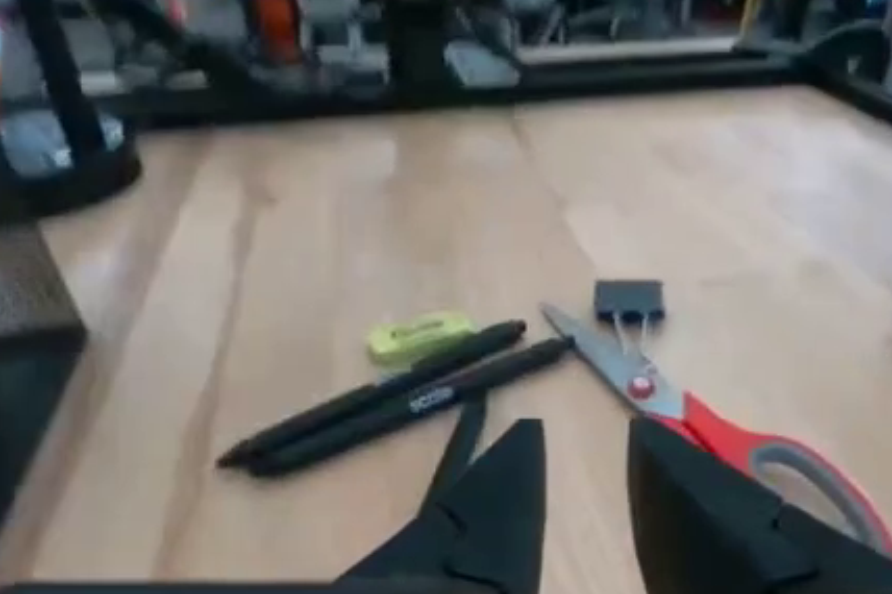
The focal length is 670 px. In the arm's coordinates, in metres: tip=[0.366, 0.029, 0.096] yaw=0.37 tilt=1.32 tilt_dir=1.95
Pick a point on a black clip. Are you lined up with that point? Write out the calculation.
Black clip: at (626, 301)
Going straight down, the gripper lands: below the picture
Error right in the picture ≈ 0.037 m
Error up in the picture ≈ 0.194 m
Picture right, in the arm's axes = (cos(yaw), sin(yaw)) = (cos(0.37), sin(0.37)) = (0.932, 0.362)
Picture up, in the arm's axes = (-sin(yaw), cos(yaw)) = (-0.362, 0.932)
Move = error right · picture right + error up · picture up = 0.037 · (0.932, 0.362) + 0.194 · (-0.362, 0.932) = (-0.036, 0.194) m
New position = tip + move = (0.366, 0.029) + (-0.036, 0.194) = (0.330, 0.223) m
Length of the move = √((-0.036)² + 0.194²) = 0.197 m
Lined up (within 0.02 m)? 0.197 ≥ 0.02, so no
